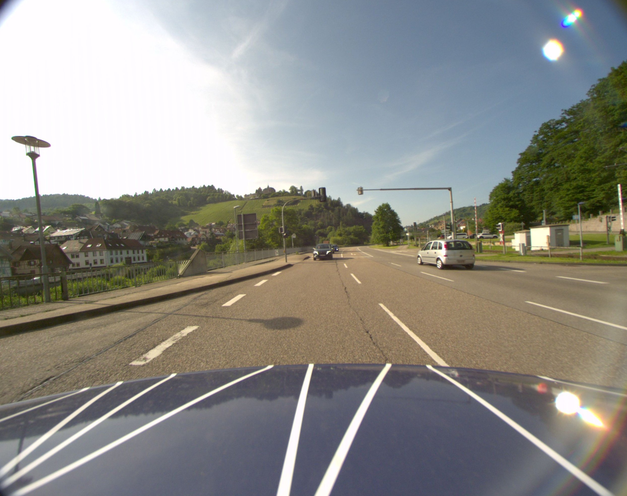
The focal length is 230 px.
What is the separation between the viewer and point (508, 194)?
78952mm

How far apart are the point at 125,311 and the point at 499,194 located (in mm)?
102463

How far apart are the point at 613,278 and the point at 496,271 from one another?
10.9 ft

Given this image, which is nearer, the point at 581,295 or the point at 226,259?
the point at 581,295

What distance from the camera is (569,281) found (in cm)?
809

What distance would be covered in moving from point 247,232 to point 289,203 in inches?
188

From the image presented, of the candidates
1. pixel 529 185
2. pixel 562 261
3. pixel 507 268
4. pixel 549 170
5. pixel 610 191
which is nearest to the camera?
pixel 507 268

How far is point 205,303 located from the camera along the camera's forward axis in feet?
23.3

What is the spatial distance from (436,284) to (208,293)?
27.3ft

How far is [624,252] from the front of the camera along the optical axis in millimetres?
17784

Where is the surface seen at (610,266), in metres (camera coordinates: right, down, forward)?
(14.70, 0.92, 11.48)

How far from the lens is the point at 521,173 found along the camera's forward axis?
74761 mm

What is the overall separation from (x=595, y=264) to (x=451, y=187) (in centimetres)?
969

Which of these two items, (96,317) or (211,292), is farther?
(211,292)

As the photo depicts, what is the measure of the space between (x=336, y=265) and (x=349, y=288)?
799 centimetres

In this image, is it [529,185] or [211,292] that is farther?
[529,185]

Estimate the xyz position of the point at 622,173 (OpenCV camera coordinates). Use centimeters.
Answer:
(4772, -1154, 3592)

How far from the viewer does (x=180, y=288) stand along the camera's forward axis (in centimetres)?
914

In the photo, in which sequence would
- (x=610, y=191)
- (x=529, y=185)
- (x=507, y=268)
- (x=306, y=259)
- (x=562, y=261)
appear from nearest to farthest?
(x=507, y=268) → (x=562, y=261) → (x=306, y=259) → (x=610, y=191) → (x=529, y=185)

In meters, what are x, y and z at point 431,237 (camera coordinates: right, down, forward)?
(20.46, -1.76, 39.90)

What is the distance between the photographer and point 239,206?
19512mm

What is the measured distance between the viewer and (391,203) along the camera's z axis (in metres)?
79.5

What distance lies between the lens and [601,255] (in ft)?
52.7
